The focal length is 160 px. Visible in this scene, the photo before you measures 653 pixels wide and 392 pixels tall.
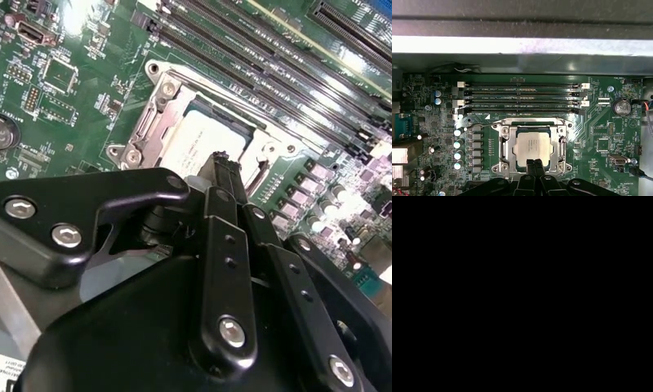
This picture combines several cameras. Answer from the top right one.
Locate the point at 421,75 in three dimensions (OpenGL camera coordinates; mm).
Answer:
(-122, 30, -194)

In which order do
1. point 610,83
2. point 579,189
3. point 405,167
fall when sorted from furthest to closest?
point 610,83, point 405,167, point 579,189

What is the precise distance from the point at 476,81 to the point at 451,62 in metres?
0.05

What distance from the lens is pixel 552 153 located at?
0.20 meters

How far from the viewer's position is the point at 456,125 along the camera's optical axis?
0.20 metres

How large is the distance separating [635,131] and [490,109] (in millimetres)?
189

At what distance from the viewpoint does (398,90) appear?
0.514ft

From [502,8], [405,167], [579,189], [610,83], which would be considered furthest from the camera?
[610,83]

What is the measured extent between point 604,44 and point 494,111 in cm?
16.1

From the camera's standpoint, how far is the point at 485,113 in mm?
199

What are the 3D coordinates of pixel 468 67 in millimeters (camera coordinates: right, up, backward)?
(-57, 35, -173)

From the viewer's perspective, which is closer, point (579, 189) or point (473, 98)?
point (579, 189)

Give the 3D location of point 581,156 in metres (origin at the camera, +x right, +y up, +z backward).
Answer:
(0.077, -0.073, -0.207)

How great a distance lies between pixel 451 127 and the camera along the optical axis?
7.81 inches

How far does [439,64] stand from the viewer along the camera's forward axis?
15.2cm

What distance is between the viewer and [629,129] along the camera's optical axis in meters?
0.21

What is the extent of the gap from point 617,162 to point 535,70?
0.496 ft

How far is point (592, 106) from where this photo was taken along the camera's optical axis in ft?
0.67

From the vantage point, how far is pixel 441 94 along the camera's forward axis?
0.622 feet

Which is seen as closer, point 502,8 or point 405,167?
point 502,8

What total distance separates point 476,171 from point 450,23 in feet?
0.61

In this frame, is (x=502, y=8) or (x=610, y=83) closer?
(x=502, y=8)

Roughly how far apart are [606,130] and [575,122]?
4.4 cm
